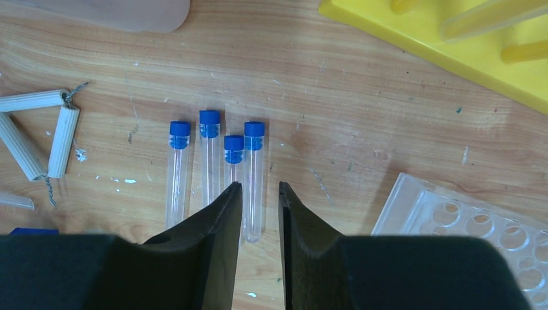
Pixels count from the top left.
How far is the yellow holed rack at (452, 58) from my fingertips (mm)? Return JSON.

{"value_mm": 126}

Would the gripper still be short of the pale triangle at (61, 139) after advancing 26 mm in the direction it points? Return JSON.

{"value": true}

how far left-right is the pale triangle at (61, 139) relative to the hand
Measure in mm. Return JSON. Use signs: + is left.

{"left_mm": 141}

